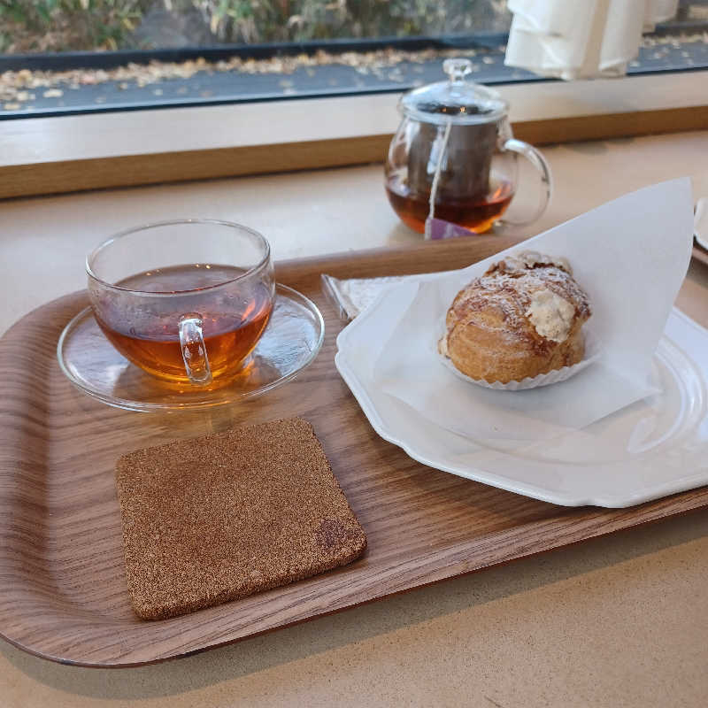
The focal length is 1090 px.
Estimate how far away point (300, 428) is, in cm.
53.1
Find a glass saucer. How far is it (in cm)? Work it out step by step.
Position in the image: (155, 393)
Opposite edges: (67, 377), (319, 345)
Apparent size = √((319 − 67)² + (377 − 345)²) = 254 px
Actual size ≈ 13.4 cm
Depth = focal length × actual size / apparent size = 1090 × 13.4 / 254 = 57.5 cm
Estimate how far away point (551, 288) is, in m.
0.56
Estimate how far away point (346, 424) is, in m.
0.55
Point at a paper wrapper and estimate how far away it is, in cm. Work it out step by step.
Position in the image: (620, 319)
Opposite edges: (408, 404), (689, 245)
Apparent size = √((689 − 408)² + (404 − 245)²) = 323 px
Actual size ≈ 16.9 cm
Depth = focal length × actual size / apparent size = 1090 × 16.9 / 323 = 57.0 cm
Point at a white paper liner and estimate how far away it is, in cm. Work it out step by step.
Position in the image: (535, 380)
Opposite edges: (445, 367), (599, 357)
Apparent size = √((599 − 445)² + (367 − 357)²) = 154 px
Actual size ≈ 7.9 cm
Depth = focal length × actual size / apparent size = 1090 × 7.9 / 154 = 55.9 cm
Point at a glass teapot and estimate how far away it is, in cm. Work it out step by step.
Position in the image: (457, 156)
Opposite edges: (442, 64), (480, 232)
Apparent size = √((480 − 442)² + (232 − 64)²) = 172 px
Actual size ≈ 11.6 cm
Depth = focal length × actual size / apparent size = 1090 × 11.6 / 172 = 73.5 cm
